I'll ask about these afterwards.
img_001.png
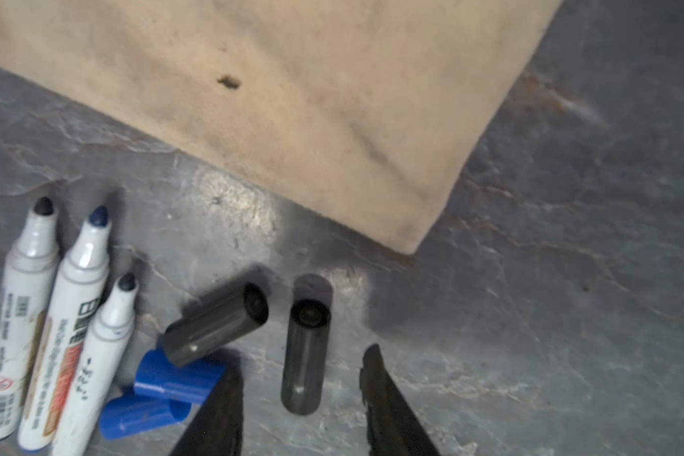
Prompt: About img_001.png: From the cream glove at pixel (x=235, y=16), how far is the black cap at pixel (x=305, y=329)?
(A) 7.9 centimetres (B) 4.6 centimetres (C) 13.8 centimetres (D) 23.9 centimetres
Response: (A) 7.9 centimetres

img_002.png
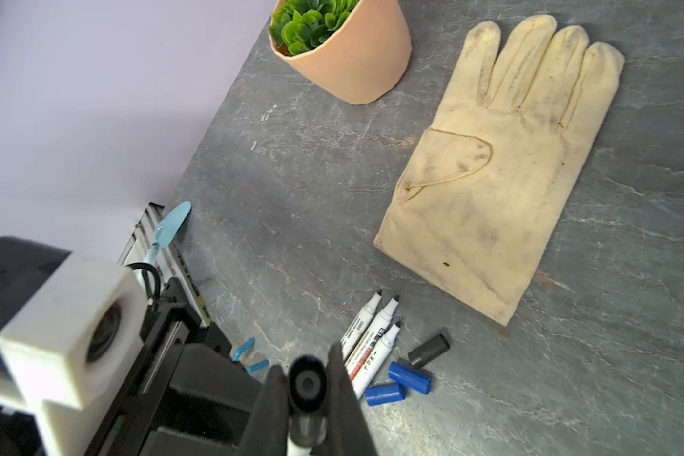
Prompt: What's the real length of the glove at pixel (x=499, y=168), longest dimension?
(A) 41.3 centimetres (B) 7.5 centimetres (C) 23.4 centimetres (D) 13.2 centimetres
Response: (C) 23.4 centimetres

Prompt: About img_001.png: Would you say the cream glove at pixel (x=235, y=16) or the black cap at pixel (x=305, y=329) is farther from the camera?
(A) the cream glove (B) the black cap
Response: (B) the black cap

